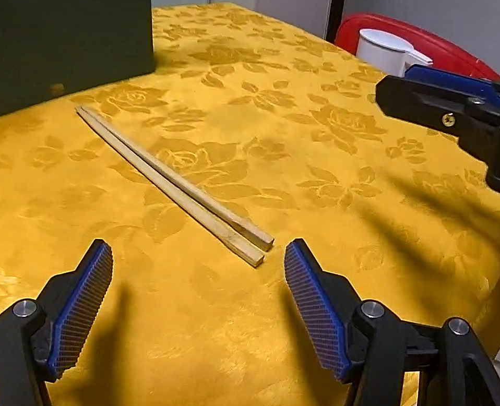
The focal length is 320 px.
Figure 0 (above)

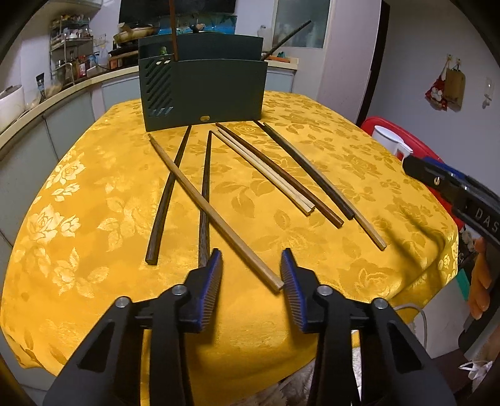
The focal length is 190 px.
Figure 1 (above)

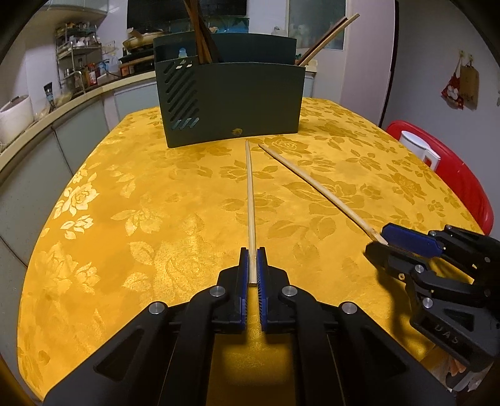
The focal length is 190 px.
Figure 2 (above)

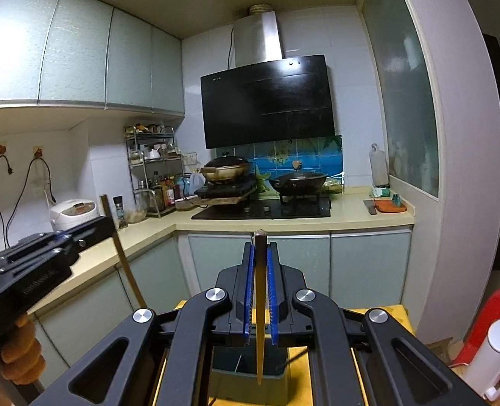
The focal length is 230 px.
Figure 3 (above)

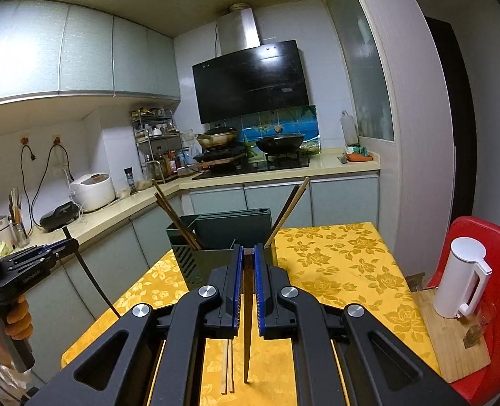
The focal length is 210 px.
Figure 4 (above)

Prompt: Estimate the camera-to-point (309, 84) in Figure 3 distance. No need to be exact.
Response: ~1.23 metres

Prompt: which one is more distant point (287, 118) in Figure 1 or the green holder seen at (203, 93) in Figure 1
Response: Point (287, 118) in Figure 1

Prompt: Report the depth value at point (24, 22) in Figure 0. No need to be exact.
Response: ~0.18 metres

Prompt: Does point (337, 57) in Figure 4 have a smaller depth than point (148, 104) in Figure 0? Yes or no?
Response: No

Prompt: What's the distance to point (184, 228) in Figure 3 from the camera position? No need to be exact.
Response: ~1.21 metres

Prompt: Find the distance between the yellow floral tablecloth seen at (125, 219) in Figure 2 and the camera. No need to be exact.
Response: ~0.15 metres

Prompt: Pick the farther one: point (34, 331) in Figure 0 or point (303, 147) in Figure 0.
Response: Point (303, 147) in Figure 0

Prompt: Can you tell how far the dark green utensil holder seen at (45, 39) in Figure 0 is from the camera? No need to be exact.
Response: ~0.21 metres

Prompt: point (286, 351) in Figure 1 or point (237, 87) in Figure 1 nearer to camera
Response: Point (286, 351) in Figure 1

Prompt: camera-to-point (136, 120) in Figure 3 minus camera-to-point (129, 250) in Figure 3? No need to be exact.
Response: ~0.46 metres

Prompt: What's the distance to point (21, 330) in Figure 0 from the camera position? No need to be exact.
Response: ~0.06 metres

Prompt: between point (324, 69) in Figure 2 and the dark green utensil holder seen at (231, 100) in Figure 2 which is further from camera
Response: Point (324, 69) in Figure 2

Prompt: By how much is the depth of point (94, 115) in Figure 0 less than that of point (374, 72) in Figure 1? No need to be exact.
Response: 1.17 metres

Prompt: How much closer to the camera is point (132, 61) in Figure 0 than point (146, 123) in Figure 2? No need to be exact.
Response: 0.07 metres

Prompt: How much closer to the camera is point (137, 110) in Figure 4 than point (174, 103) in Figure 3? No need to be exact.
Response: 0.24 metres

